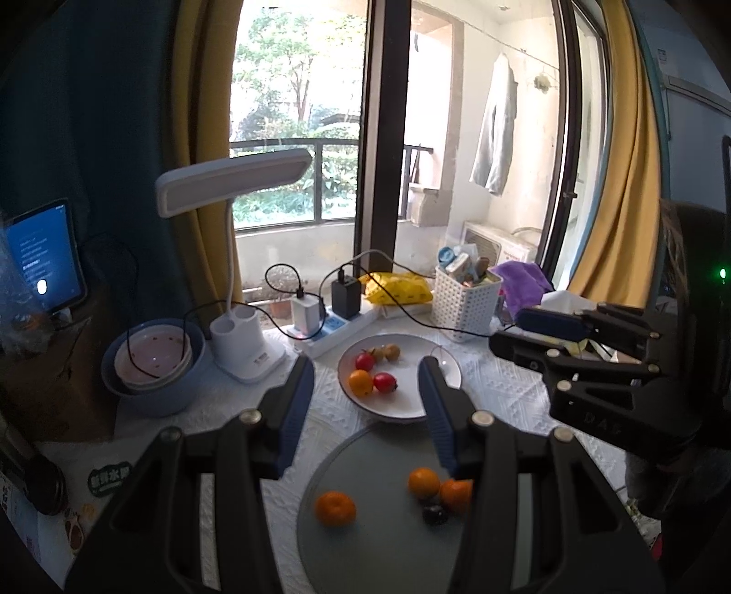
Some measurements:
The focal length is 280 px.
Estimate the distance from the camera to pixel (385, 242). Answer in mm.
From the look of it, pixel (385, 242) is 580 millimetres from the camera.
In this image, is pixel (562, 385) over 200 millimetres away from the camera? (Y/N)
N
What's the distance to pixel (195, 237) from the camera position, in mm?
From where the picture was taken, pixel (195, 237) is about 327 millimetres away.
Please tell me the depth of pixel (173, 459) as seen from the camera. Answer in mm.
The camera sees pixel (173, 459) at a depth of 54 millimetres.
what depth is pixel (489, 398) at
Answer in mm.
Relative to the camera, pixel (489, 398) sits at a depth of 368 millimetres.
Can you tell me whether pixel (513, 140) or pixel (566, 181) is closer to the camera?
Between pixel (566, 181) and pixel (513, 140), the nearer to the camera turns out to be pixel (566, 181).
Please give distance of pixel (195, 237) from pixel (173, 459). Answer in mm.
Measured in 3D, the distance from pixel (195, 237) to pixel (173, 459) is 348 millimetres.
